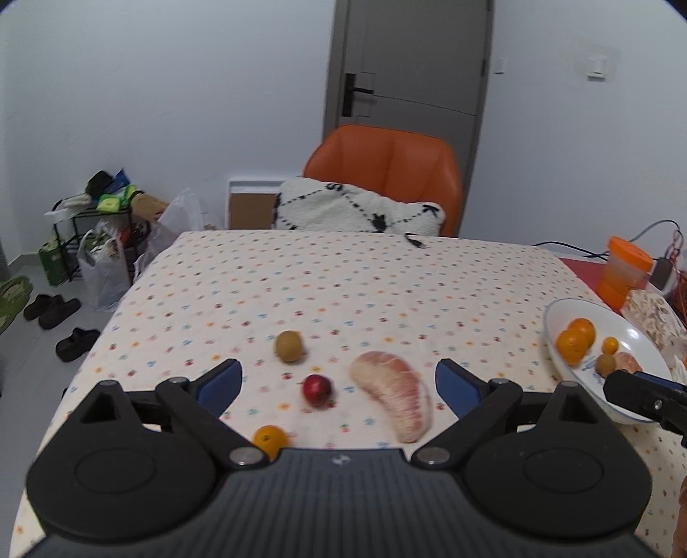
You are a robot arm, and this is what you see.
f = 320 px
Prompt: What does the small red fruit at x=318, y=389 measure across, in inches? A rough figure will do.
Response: 1 inch

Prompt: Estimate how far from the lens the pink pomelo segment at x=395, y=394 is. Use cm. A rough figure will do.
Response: 23 centimetres

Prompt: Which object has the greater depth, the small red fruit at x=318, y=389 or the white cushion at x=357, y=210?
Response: the white cushion

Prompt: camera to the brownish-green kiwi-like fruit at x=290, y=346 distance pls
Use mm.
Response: 262 millimetres

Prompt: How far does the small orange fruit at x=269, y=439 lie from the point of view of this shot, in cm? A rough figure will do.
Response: 18 centimetres

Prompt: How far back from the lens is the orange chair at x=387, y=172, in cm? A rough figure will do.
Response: 93 centimetres

